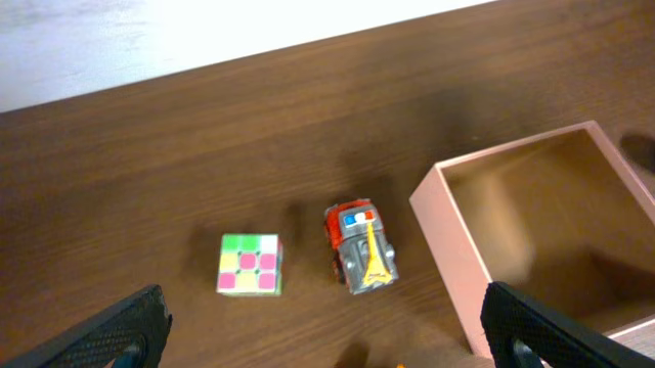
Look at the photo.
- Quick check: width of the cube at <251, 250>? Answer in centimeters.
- 6.1 centimeters
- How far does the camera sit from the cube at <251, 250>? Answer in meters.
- 0.335 meters
